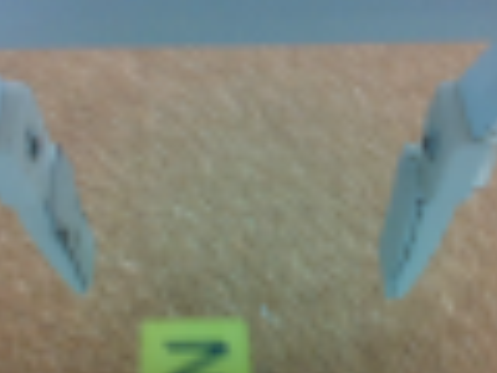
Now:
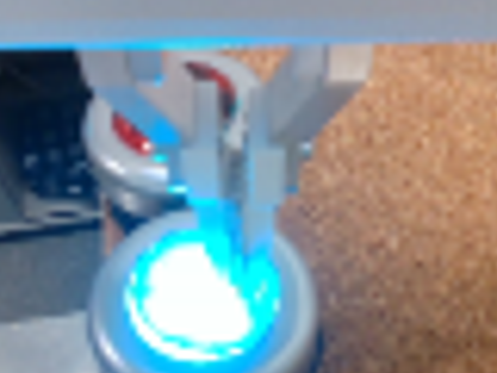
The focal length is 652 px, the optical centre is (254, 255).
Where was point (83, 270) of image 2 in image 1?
out of view
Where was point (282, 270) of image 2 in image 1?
out of view
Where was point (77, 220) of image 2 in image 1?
out of view
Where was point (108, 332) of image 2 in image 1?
out of view
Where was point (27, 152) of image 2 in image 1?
out of view
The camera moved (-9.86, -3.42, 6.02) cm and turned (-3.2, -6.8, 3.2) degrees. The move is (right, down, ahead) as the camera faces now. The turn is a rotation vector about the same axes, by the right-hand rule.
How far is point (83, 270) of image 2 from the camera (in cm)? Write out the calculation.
In image 1: out of view, so can't triangulate
Depth by eye ~ 186.2 cm
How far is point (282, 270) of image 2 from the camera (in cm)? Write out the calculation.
In image 1: out of view, so can't triangulate
Depth by eye ~ 19.0 cm
